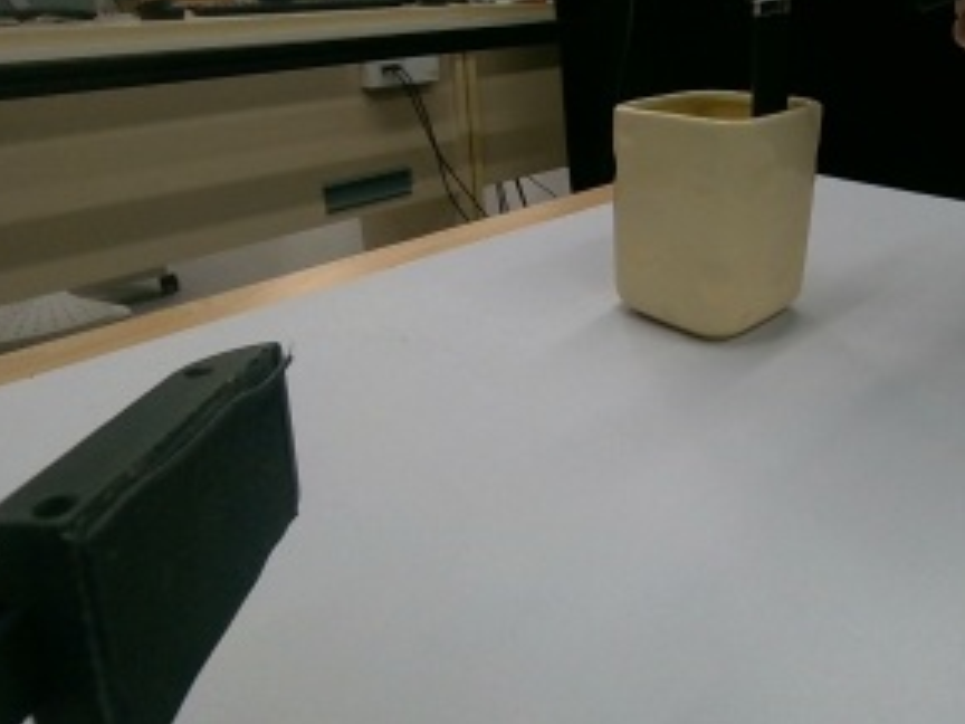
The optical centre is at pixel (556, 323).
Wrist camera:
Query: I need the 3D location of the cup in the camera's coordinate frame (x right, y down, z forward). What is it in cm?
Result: (7.0, -6.4, 32.2)
